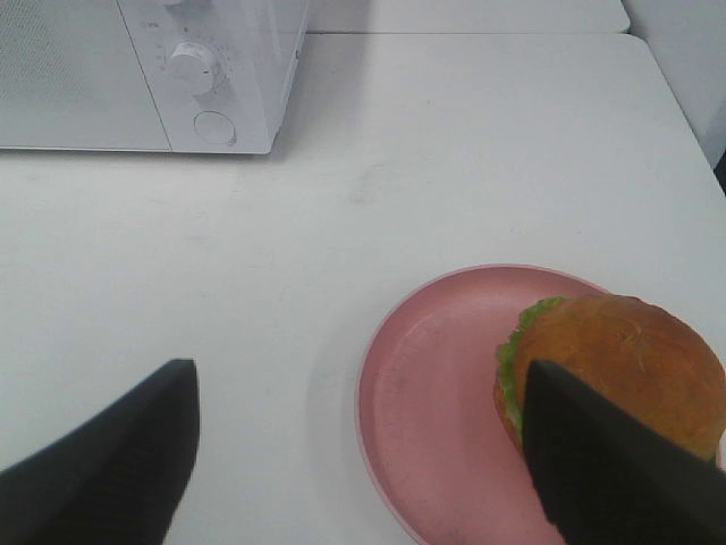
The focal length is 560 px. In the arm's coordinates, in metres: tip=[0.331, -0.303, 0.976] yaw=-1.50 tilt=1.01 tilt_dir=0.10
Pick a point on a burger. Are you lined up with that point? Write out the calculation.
Burger: at (618, 358)
Spot straight below the gripper: below the picture
Offset right in the picture: about 0.125 m
Offset up in the picture: about 0.080 m
Picture right, in the arm's axes = (cos(yaw), sin(yaw)) = (cos(-1.50), sin(-1.50)) = (0.071, -0.997)
Picture up, in the arm's axes = (-sin(yaw), cos(yaw)) = (0.997, 0.071)
Move = offset right * picture right + offset up * picture up = 0.125 * (0.071, -0.997) + 0.080 * (0.997, 0.071) = (0.089, -0.119) m
New position = tip + move = (0.331, -0.303) + (0.089, -0.119) = (0.420, -0.422) m
Length of the move = sqrt(0.089^2 + (-0.119)^2) = 0.149 m
Lined up (within 0.02 m)? 0.149 >= 0.02, so no
